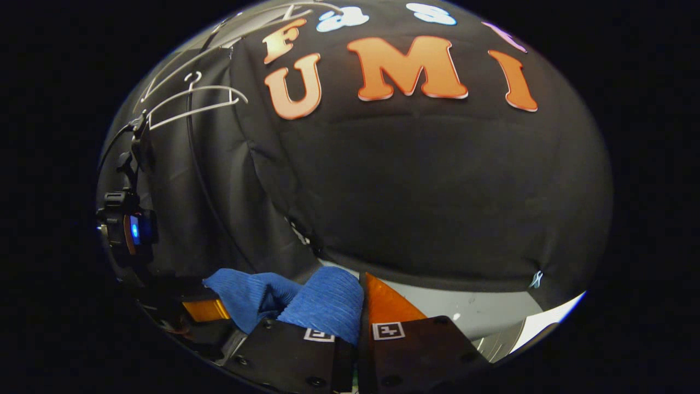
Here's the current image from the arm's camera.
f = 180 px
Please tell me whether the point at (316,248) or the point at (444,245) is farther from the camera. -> point at (316,248)
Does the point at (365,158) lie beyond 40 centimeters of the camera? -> Yes.
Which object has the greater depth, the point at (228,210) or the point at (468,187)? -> point at (228,210)
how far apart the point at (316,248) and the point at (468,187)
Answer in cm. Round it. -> 98
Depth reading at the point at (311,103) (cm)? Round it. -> 54
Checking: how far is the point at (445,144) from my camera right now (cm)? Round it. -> 49
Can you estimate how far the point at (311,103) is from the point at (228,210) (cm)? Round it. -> 63
